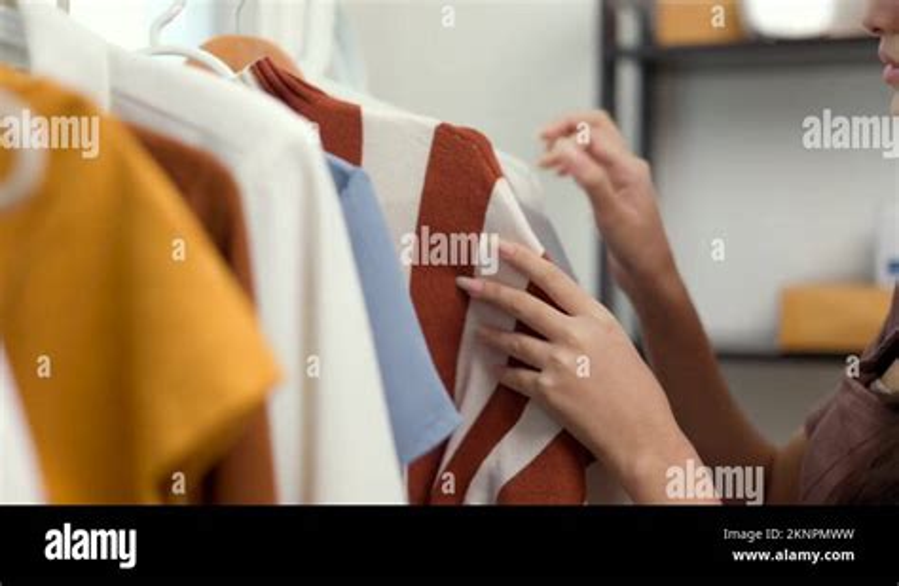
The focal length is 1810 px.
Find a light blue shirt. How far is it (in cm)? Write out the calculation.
Location: (393, 323)
Edge pixels: (340, 160), (431, 448)
Apparent size = sqrt((431 - 340)^2 + (448 - 160)^2) = 302 px
Physical size ≈ 20.9 cm
Distance from the camera = focal length * physical size / apparent size = 1810 * 20.9 / 302 = 125.3 cm
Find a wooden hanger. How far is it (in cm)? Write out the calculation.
Location: (249, 52)
Edge pixels: (203, 44), (298, 69)
Apparent size = sqrt((298 - 203)^2 + (69 - 44)^2) = 98 px
Physical size ≈ 8.0 cm
Distance from the camera = focal length * physical size / apparent size = 1810 * 8.0 / 98 = 147.8 cm
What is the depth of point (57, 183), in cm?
106.6
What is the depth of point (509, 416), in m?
1.39
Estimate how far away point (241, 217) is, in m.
1.13
